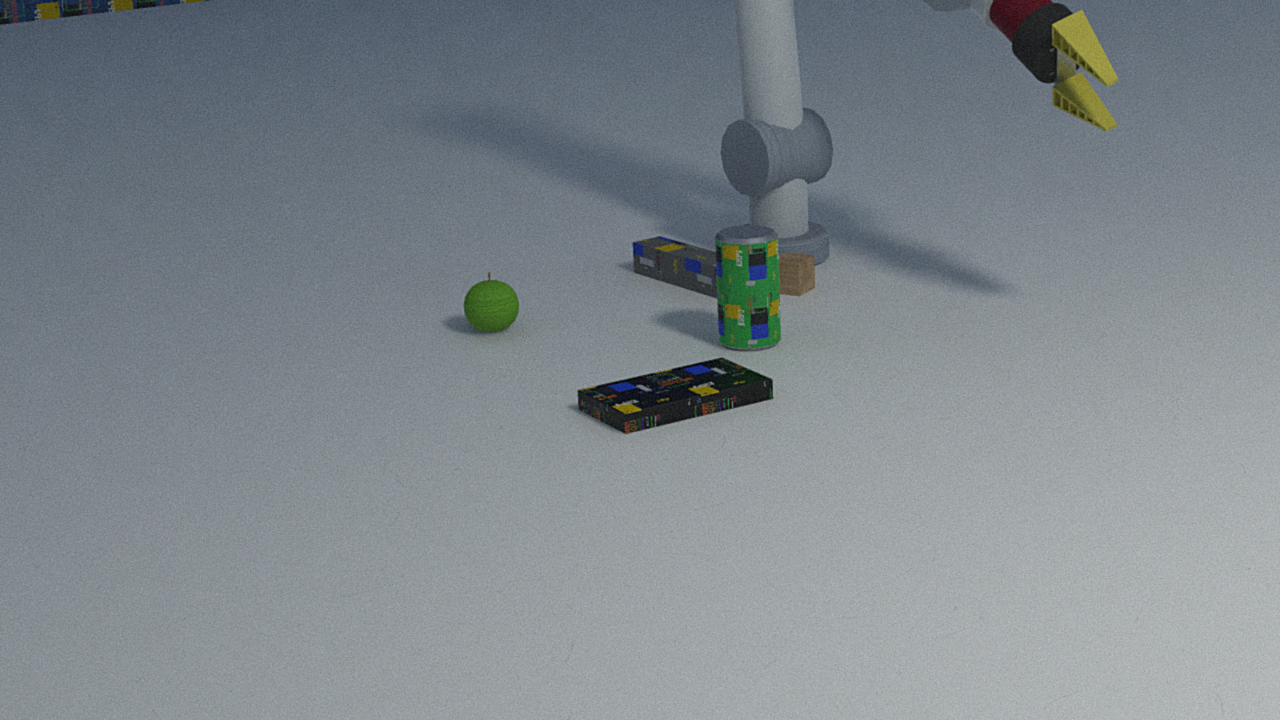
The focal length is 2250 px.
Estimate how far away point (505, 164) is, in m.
3.30
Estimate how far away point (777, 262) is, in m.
2.35
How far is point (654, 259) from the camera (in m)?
2.65
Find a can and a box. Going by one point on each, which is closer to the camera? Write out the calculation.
Can: pixel (748, 288), depth ≈ 234.0 cm
Box: pixel (676, 264), depth ≈ 261.3 cm
Depths: 234.0 < 261.3
Answer: can
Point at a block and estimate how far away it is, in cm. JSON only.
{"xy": [796, 273], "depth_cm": 255.1}
